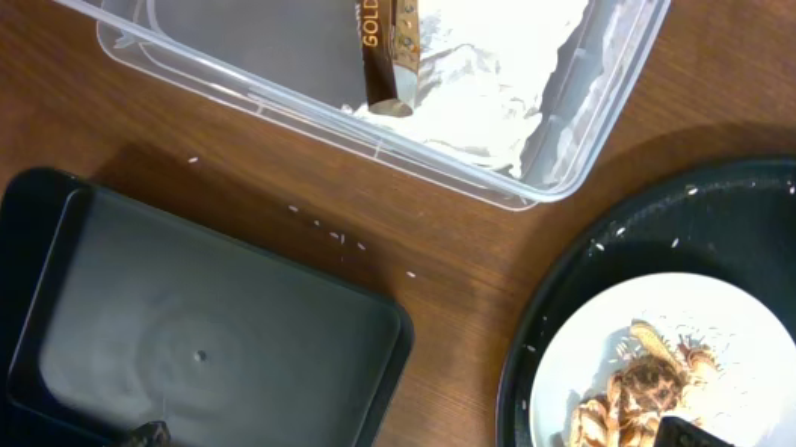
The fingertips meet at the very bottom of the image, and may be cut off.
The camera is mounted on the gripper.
the small black tray at (142, 322) from gripper fingertips (millimeters)	319
